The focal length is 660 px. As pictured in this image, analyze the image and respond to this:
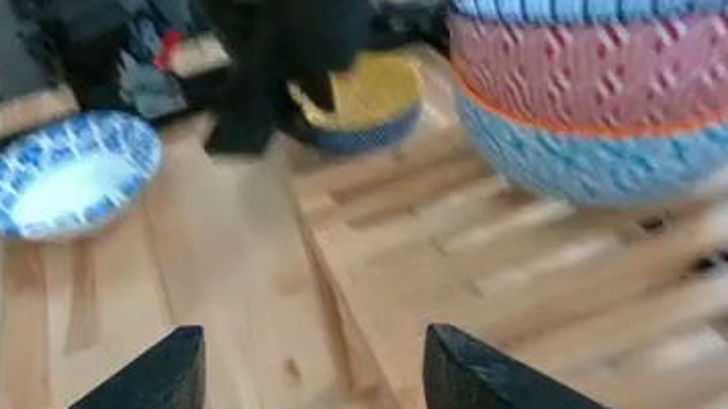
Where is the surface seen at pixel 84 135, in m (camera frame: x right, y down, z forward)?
(-0.301, -0.075, 0.690)

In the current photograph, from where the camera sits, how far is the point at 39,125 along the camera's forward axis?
2.454 ft

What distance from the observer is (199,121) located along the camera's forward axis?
0.730 m

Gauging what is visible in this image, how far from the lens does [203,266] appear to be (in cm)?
54.5

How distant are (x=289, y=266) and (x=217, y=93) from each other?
0.292 m

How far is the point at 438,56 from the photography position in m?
0.775

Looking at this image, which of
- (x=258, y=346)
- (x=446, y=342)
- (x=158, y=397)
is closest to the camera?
(x=158, y=397)

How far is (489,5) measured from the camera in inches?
11.82

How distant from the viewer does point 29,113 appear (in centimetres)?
79.2

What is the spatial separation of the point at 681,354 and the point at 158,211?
0.479 metres

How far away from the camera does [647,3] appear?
0.309 m

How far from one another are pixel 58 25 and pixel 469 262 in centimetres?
51.1

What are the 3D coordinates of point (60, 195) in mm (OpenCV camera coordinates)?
(-305, -10, 637)

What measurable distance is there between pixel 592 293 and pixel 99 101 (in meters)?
0.590

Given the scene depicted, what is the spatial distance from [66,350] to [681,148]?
1.426ft

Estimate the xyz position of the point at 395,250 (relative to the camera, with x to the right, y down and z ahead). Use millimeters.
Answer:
(13, 21, 299)

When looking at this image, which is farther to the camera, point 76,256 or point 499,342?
point 76,256

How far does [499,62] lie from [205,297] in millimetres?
347

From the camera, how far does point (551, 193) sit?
0.279 meters

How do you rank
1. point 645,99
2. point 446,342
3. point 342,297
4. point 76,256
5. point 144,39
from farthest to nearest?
point 144,39
point 76,256
point 342,297
point 645,99
point 446,342

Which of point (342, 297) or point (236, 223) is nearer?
point (342, 297)

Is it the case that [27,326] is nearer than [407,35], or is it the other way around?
[27,326]

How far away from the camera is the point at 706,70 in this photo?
0.233 metres
